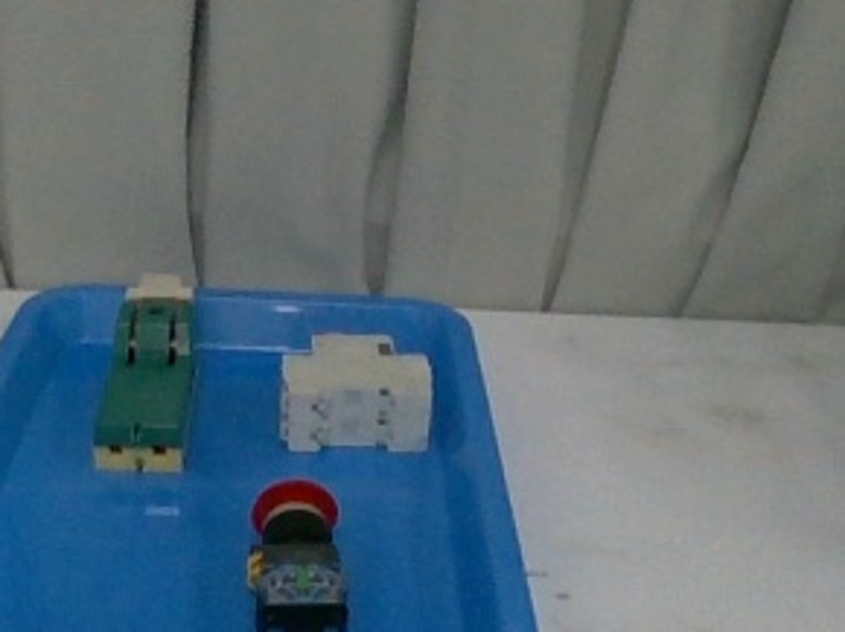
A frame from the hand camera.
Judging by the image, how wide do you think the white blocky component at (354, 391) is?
Around 76 millimeters
